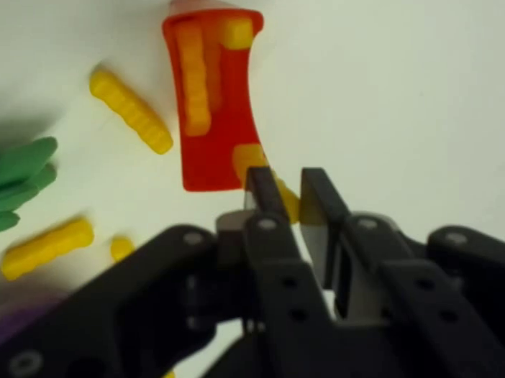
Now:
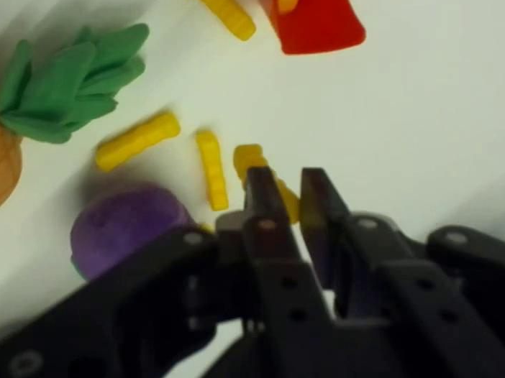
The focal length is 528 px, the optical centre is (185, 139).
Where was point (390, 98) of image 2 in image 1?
hidden
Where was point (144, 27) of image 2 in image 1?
[51, 141]
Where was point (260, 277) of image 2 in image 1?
on the gripper
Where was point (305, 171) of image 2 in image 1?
on the gripper
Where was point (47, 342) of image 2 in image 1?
on the gripper
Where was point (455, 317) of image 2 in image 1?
on the gripper
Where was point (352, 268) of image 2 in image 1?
on the gripper
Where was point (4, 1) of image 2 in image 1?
out of view
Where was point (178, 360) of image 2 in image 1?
on the gripper
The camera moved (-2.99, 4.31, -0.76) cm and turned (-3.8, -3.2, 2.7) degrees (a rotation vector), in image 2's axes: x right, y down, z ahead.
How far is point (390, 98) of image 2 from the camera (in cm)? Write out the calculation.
Match in image 1: hidden, so can't triangulate
Depth by eye ≈ 32.2 cm
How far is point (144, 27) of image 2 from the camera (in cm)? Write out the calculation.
Match in image 1: (51, 141)
Lens distortion: small
With the camera's turn undone = (51, 141) rotated by (3.8, 3.2, -2.7) degrees = (81, 112)
Disparity in y = 112 - 27 = 85 px
Pixels from centre = 112 - 139 = -27 px
Depth = (focal length · move down - pixels from centre · move ahead) / disparity = (528 · 4.31 - (-27) · (-0.76)) / 85 = (2275.68 - 20.52) / 85 = 2255.16 / 85 = 26.5 cm
